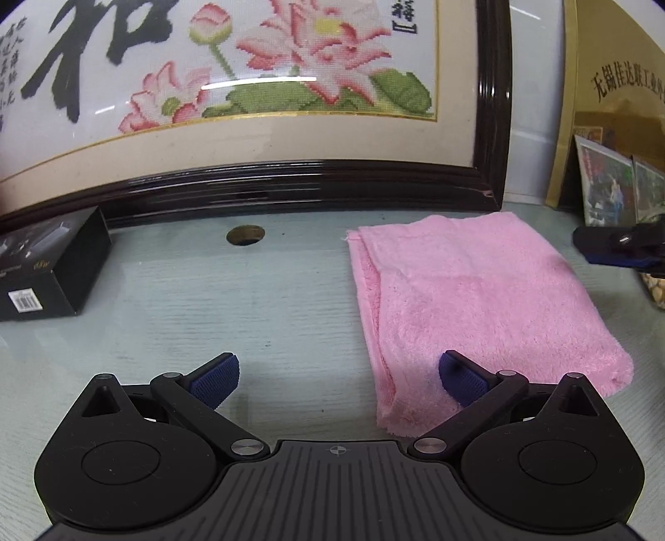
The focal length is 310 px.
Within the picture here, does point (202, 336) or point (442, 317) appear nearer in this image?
point (442, 317)

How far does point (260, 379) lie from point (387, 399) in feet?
0.227

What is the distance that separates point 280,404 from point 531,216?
0.365 m

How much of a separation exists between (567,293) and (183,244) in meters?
0.303

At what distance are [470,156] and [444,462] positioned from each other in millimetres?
311

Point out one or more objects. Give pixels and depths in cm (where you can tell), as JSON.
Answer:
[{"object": "pink towel", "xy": [478, 304], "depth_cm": 16.2}, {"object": "black box", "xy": [50, 271]}]

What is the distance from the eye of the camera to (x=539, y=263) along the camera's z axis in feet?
0.599

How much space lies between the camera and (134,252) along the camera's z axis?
0.239 metres

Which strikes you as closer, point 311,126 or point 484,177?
point 311,126

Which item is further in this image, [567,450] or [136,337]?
[136,337]

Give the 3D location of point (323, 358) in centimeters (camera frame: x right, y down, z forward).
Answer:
(-0.8, 4.4, 17.2)

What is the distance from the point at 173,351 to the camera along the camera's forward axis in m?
0.167

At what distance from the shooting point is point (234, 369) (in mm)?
127

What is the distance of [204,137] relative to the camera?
0.249 meters

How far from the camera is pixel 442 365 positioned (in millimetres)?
131

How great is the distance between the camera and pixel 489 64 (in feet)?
0.767

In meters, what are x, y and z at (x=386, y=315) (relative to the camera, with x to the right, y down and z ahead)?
(0.025, 0.018, 0.160)

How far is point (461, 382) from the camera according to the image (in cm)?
11.3
